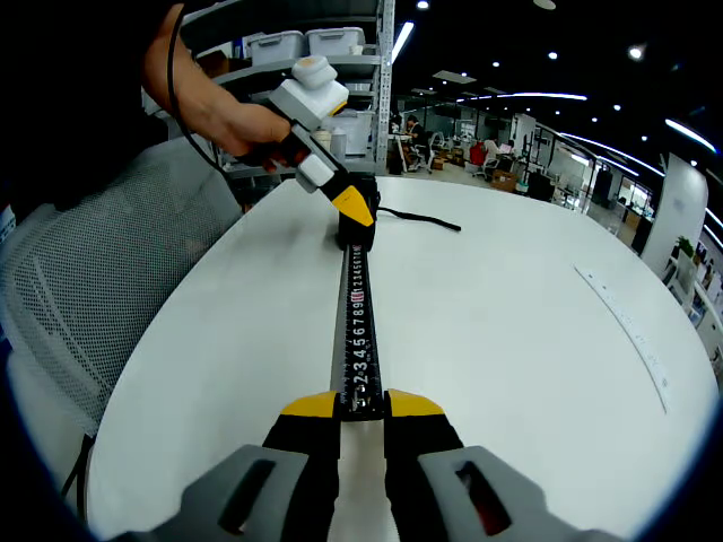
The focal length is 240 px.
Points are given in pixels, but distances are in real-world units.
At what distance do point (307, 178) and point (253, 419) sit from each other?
0.208m

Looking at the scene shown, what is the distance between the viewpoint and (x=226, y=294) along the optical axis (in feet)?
0.697

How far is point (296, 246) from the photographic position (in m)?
0.292

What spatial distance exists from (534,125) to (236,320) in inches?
278.50

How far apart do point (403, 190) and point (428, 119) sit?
20.090ft

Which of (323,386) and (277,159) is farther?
(277,159)

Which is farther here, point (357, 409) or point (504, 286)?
point (504, 286)

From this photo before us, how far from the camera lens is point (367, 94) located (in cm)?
163.1

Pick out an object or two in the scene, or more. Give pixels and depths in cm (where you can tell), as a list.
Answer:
- blade (360, 316): 17.6 cm
- mesh chair (102, 282)
- case (360, 226)

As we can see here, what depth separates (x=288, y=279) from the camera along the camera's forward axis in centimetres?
23.5

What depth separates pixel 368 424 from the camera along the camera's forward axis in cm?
12.4

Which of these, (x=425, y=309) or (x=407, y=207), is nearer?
(x=425, y=309)

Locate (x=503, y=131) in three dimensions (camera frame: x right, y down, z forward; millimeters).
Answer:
(3633, -3916, 4675)

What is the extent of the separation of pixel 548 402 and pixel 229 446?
0.222 meters

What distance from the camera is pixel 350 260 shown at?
24.8cm

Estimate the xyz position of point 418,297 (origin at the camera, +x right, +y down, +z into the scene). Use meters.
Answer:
(0.049, 0.017, 0.220)

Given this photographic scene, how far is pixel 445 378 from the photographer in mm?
151

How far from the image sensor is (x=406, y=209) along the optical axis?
41.2 cm
